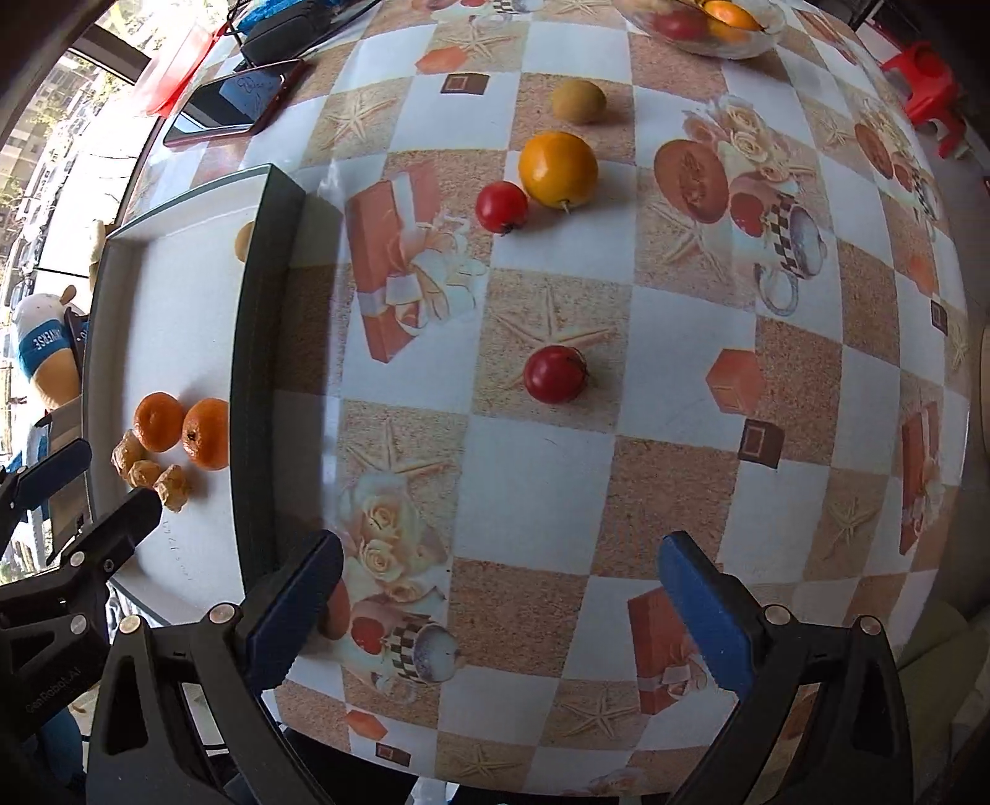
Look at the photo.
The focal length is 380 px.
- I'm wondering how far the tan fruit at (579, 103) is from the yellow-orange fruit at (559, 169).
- 2.0 inches
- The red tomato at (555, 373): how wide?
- 1.0 inches
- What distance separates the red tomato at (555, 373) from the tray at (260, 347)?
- 5.3 inches
